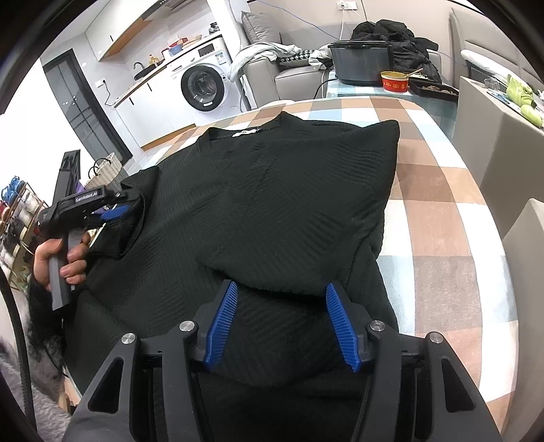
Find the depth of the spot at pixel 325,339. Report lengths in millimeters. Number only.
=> 125
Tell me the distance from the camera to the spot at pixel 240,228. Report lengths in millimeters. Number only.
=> 211
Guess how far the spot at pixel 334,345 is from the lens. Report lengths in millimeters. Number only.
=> 120
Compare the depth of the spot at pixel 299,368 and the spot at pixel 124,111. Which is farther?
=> spot at pixel 124,111
